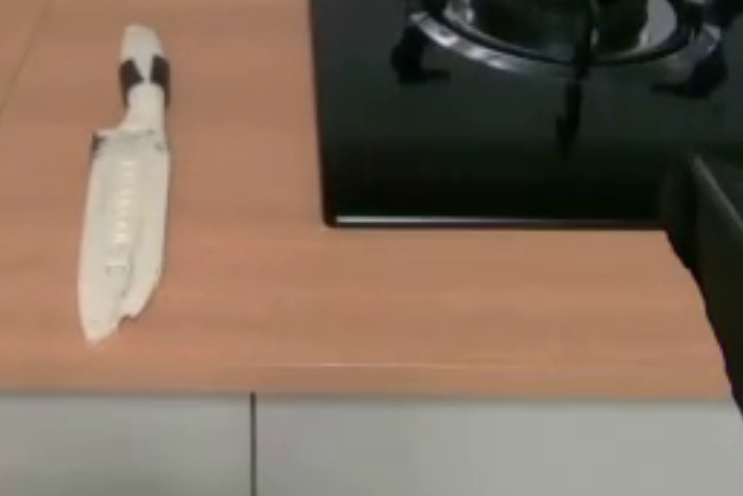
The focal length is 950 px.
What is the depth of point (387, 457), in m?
0.47
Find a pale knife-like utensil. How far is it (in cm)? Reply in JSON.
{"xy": [128, 174], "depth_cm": 48.5}
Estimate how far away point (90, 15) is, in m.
0.64
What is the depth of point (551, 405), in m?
0.45
